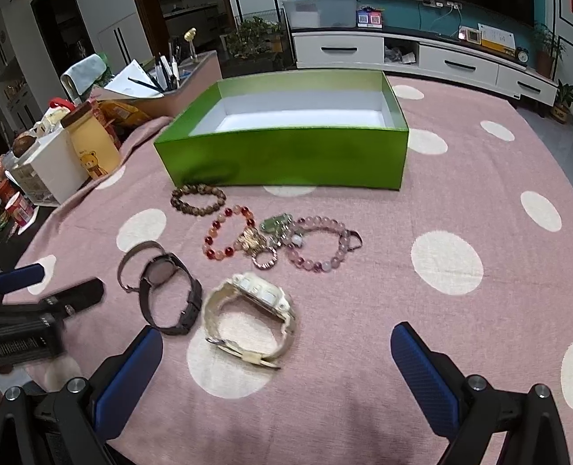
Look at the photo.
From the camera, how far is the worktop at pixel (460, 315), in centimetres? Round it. About 18 centimetres from the camera.
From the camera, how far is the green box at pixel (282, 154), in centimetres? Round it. About 27 centimetres from the camera.
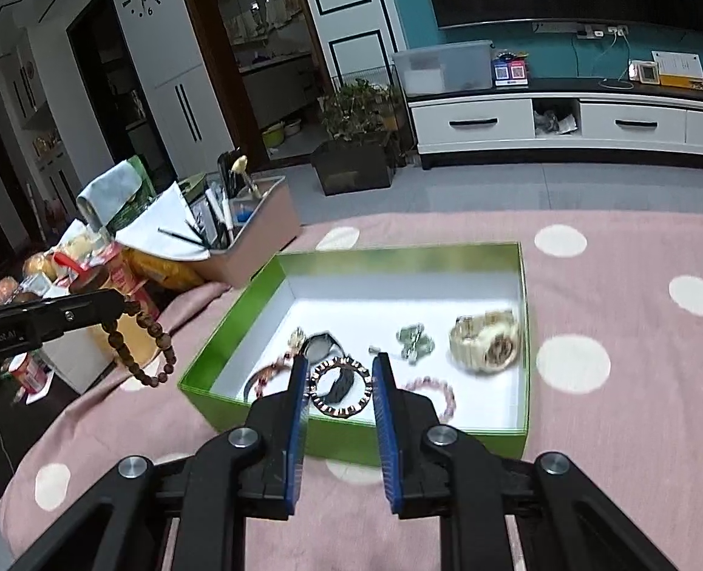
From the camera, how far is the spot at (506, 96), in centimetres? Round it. About 145 centimetres from the camera.
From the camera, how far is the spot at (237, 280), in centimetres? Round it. About 53 centimetres from the camera.
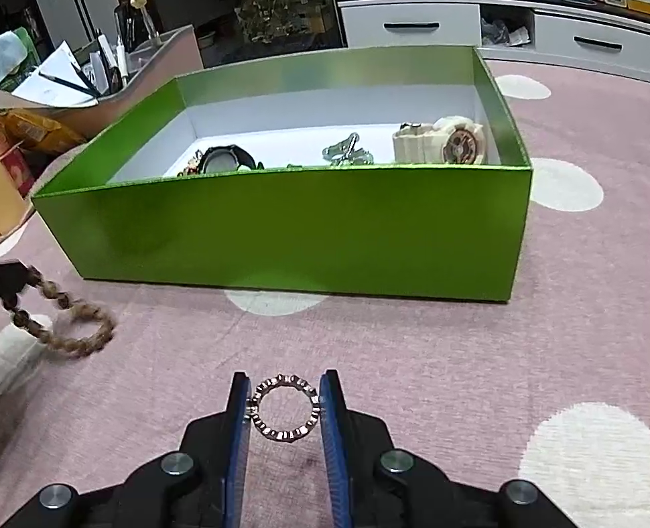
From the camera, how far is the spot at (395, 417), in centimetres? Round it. About 16 centimetres from the camera.
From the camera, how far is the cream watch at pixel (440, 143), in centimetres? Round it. About 24 centimetres from the camera.
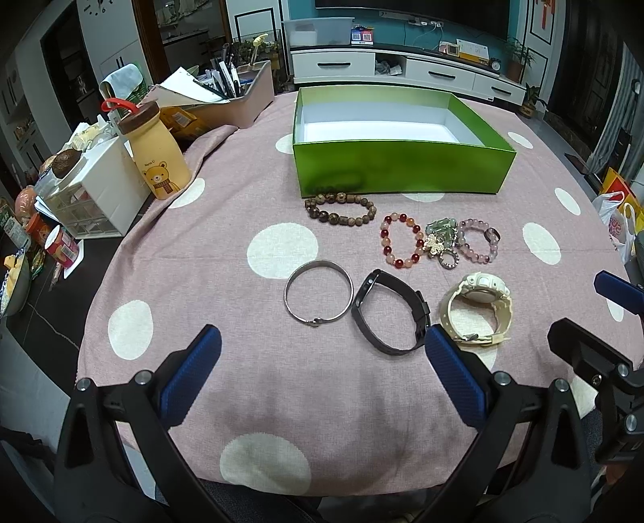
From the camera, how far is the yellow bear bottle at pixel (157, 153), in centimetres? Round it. About 26 centimetres from the camera.
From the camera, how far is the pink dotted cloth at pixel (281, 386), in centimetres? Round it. About 17 centimetres from the camera.
